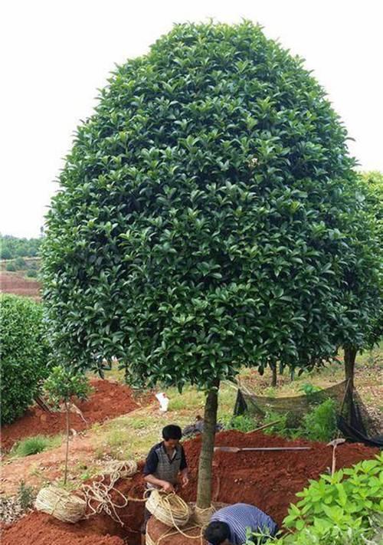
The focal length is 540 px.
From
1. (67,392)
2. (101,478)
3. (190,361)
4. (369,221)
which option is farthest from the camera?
(67,392)

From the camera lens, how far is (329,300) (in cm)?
441

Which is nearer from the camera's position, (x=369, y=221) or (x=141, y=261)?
(x=141, y=261)

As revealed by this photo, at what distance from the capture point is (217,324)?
159 inches

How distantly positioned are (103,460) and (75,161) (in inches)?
222

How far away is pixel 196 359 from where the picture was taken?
4.03m

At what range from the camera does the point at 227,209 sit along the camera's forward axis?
13.6 feet

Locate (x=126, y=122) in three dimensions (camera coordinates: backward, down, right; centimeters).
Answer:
(-452, -127, -55)

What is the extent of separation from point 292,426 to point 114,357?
5.69 meters

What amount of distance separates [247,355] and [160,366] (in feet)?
2.22

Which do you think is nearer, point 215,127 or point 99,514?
point 215,127

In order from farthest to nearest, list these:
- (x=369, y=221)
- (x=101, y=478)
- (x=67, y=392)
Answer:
1. (x=67, y=392)
2. (x=101, y=478)
3. (x=369, y=221)

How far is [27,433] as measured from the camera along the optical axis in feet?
35.8

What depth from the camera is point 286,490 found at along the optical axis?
571 cm

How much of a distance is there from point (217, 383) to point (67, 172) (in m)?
2.36

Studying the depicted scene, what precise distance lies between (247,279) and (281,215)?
23.7 inches

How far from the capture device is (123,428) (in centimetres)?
1031

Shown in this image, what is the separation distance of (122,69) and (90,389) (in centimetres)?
775

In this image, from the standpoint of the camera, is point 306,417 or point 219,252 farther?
point 306,417

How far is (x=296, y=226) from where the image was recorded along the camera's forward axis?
4.30m

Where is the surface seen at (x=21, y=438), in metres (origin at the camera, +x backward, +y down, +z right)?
(-10.62, 3.30, -3.37)

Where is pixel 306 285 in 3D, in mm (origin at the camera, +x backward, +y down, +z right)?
(-4172, 102, 899)

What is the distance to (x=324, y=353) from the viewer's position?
4.60 m
